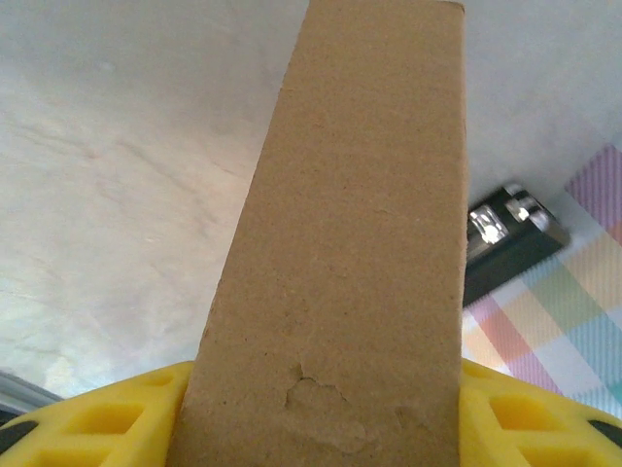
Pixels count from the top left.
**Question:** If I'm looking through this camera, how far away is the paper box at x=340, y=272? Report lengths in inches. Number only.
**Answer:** 3.1

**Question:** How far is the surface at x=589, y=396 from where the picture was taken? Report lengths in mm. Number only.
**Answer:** 602

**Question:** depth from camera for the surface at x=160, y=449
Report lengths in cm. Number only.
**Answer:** 6.3

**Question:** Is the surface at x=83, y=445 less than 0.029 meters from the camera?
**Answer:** Nope.

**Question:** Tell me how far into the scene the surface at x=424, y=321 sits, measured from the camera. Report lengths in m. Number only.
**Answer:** 0.073

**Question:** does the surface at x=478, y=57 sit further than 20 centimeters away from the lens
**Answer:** Yep.

